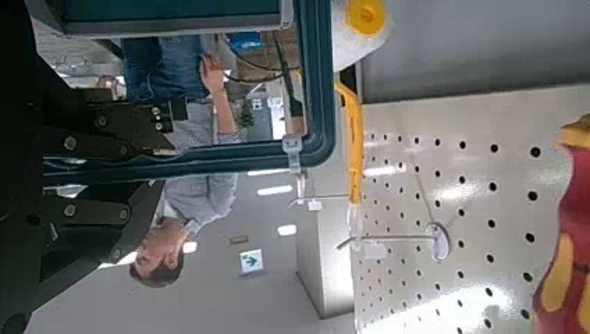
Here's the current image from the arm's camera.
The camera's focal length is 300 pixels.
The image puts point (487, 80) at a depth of 0.249 meters.
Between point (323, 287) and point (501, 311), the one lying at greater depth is point (323, 287).
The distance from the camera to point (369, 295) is 0.461 meters.
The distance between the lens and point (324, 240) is 2.412 meters.
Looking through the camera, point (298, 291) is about 3.008 meters away.
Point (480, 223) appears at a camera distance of 0.238 meters.
